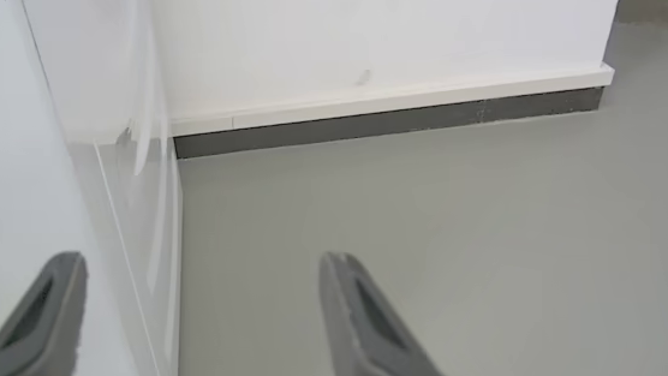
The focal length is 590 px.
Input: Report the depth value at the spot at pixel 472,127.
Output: The depth is 1.062 m.
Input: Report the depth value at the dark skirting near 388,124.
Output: The depth is 1.038 m.
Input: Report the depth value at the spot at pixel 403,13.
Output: The depth is 0.935 m.
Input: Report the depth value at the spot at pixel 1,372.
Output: The depth is 0.073 m.
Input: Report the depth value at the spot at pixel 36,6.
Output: The depth is 0.273 m.
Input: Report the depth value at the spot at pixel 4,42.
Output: The depth is 0.256 m.
